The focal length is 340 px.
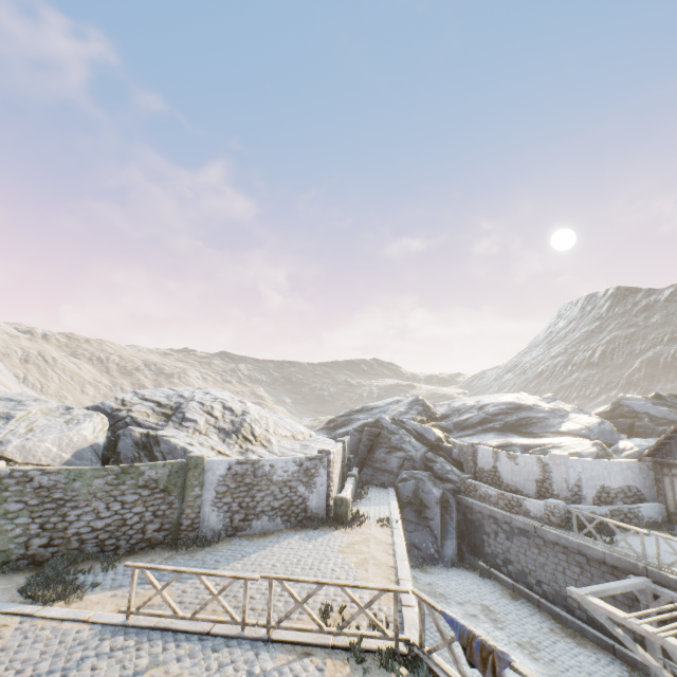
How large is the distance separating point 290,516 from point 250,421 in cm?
972

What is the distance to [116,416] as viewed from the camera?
1914 centimetres

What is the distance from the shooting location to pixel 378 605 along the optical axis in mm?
9078

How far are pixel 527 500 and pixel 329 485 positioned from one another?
9.97 meters

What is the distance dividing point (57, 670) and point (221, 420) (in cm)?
1603

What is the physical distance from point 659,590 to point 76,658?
53.0 feet

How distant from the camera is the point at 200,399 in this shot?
25.2m

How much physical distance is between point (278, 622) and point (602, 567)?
1311 centimetres

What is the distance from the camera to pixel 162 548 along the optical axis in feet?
40.9

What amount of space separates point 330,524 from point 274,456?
659 cm

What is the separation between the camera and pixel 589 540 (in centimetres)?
1366

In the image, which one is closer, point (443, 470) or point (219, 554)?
point (219, 554)

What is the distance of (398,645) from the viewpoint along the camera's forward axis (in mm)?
7406

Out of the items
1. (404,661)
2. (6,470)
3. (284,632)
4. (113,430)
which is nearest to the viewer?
(404,661)

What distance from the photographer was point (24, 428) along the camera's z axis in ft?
44.7

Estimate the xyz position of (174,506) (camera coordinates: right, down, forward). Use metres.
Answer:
(-6.30, 6.42, 12.96)

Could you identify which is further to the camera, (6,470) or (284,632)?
(6,470)

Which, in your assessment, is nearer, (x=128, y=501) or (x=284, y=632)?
(x=284, y=632)

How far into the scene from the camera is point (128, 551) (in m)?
12.1

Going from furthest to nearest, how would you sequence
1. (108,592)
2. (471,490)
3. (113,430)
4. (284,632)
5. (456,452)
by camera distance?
1. (456,452)
2. (471,490)
3. (113,430)
4. (108,592)
5. (284,632)

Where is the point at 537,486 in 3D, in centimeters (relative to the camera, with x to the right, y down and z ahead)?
(1029, 762, 1747)

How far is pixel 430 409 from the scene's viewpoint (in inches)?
1334

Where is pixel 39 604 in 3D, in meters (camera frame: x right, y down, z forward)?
(-7.79, 6.94, 8.83)
